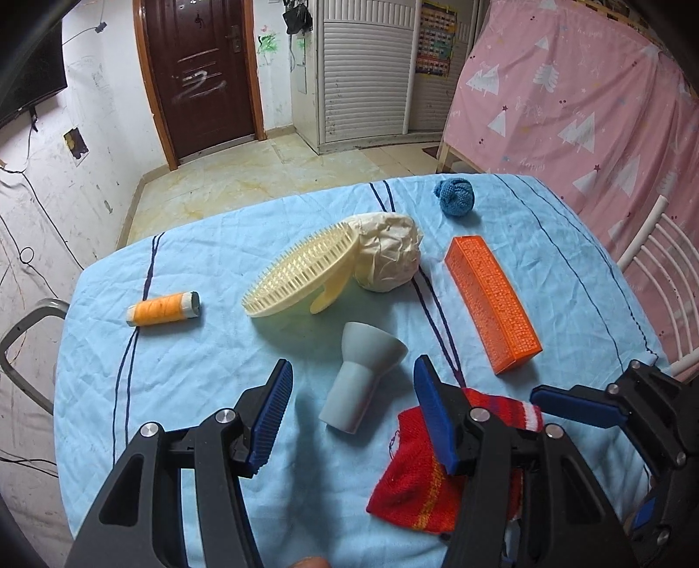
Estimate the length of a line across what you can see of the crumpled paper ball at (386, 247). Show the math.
Physical size ~ 4.7 cm
Opposite edges: (380, 212), (393, 289)
Apparent size = sqrt((393 - 380)**2 + (289 - 212)**2) = 78 px
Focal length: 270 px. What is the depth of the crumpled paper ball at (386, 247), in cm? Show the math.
Distance = focal length * physical size / apparent size = 270 * 4.7 / 78 = 16.3 cm
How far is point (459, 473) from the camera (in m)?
0.06
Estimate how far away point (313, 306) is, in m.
0.15
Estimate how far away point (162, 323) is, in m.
0.15
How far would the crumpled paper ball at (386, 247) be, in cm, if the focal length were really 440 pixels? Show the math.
Distance = focal length * physical size / apparent size = 440 * 4.7 / 78 = 26.5 cm
